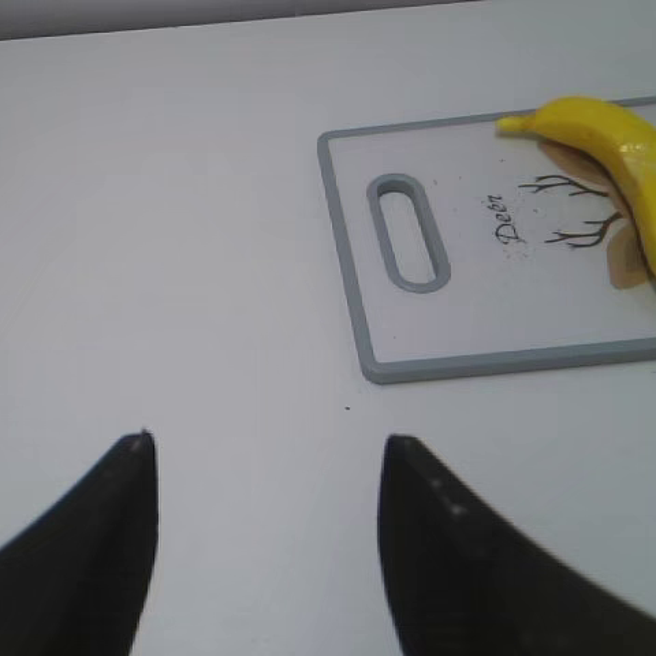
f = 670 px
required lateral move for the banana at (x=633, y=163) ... right
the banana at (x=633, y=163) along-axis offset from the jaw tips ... 34 centimeters
